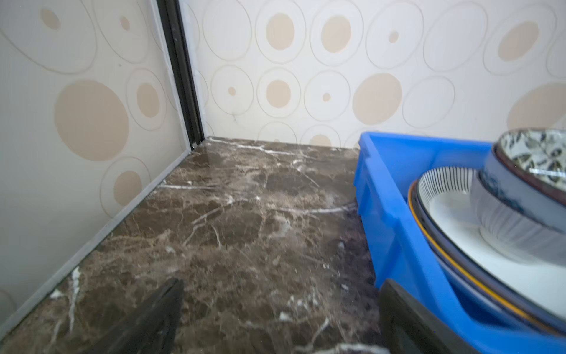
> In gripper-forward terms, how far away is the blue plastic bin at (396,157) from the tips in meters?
0.205 m.
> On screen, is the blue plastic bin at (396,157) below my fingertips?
No.
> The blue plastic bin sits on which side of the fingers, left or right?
Right.
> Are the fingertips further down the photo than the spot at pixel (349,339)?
No.
